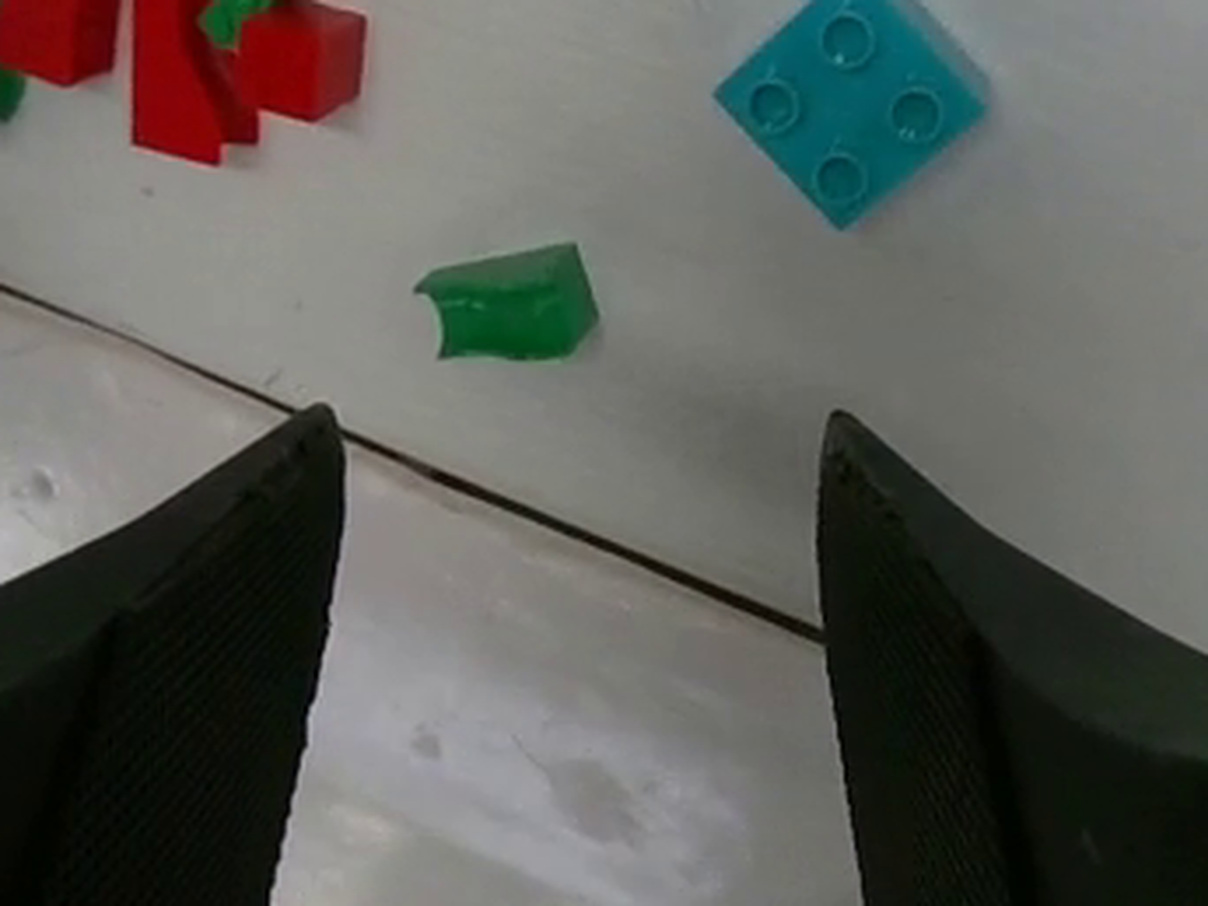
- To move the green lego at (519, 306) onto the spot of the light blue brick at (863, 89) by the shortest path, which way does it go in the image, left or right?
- Right.
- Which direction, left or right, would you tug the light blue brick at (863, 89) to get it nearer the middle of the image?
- Left.
